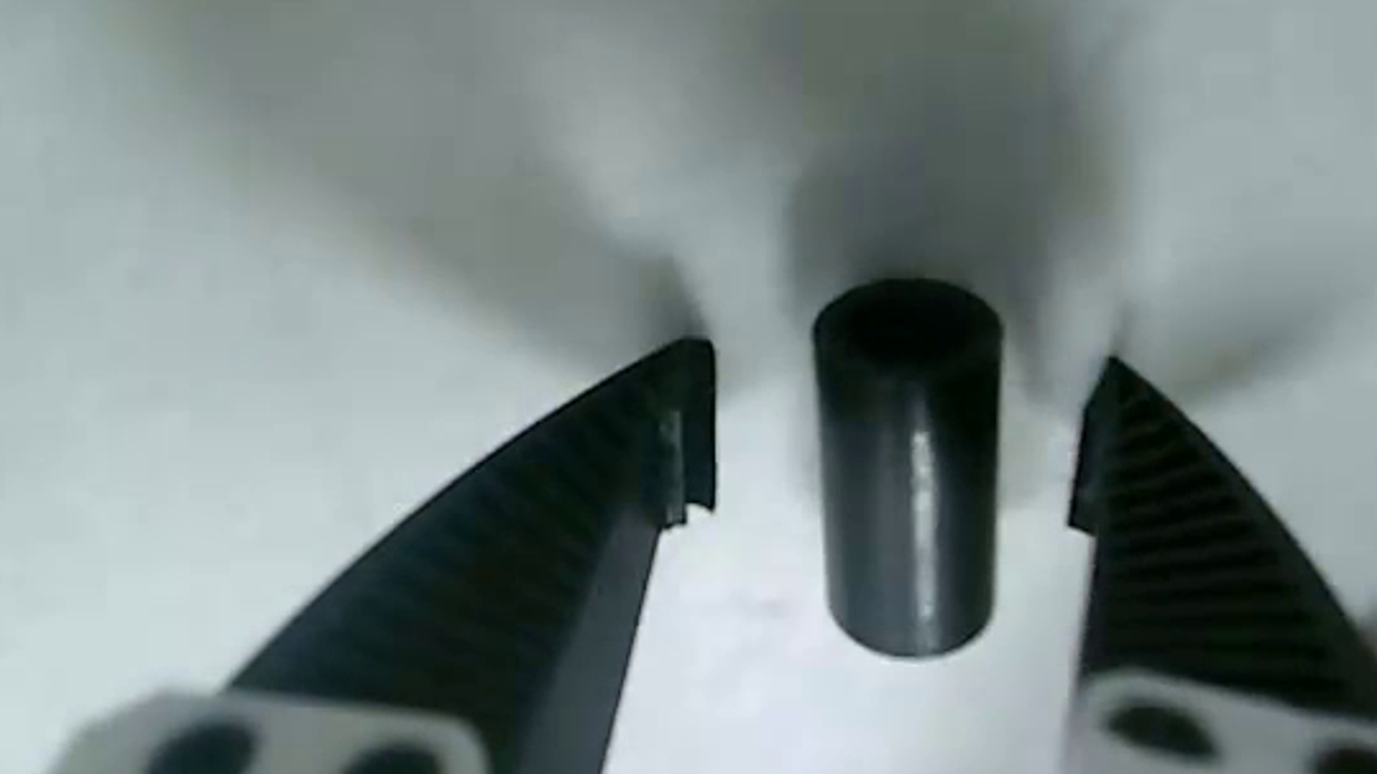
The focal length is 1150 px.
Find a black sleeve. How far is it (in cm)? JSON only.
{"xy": [913, 461], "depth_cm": 10.8}
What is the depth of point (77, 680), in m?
0.14
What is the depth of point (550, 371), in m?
0.12
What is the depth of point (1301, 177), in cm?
10.9
